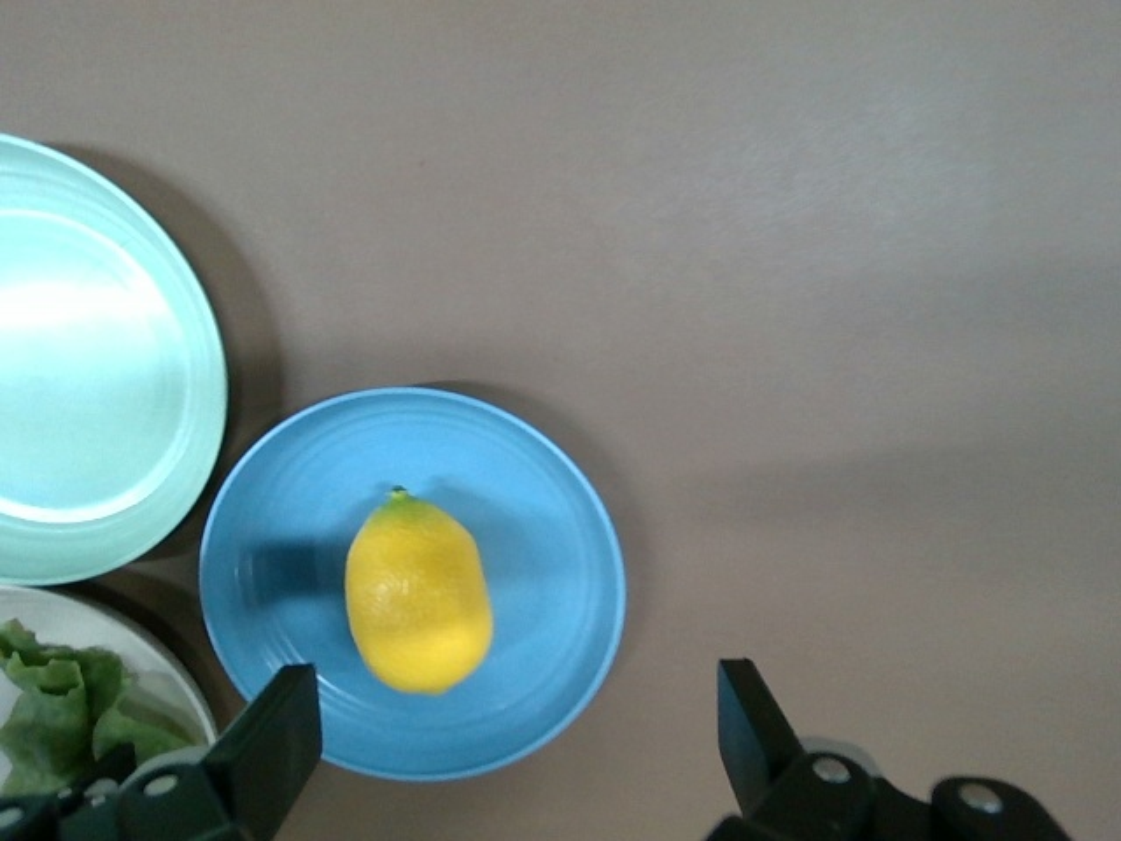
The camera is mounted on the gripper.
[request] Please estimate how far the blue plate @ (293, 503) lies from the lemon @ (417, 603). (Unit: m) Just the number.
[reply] 0.091
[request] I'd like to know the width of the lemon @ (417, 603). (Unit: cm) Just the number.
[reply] 5.8
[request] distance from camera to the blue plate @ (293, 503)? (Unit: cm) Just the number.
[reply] 32.4
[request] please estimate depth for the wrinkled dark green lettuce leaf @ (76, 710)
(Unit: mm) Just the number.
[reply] 331
